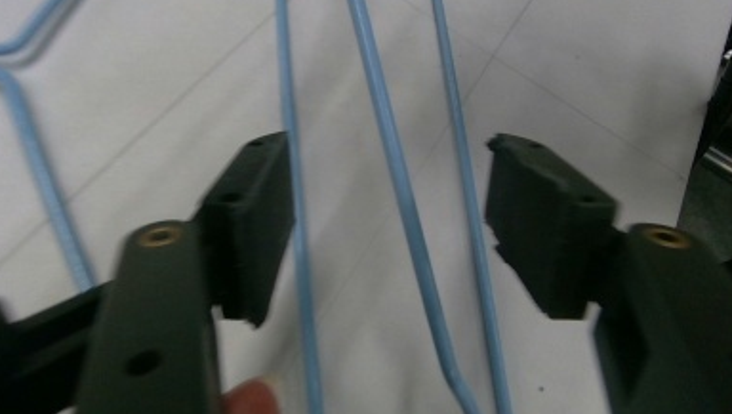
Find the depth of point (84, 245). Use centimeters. Its depth is about 13.2cm.
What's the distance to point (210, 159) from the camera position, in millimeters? The depth is 151mm.
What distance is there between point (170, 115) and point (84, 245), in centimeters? Just about 5.5cm.
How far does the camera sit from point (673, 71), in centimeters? Roughly 22.1cm from the viewpoint.
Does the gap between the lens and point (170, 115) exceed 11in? No
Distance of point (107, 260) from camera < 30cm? Yes
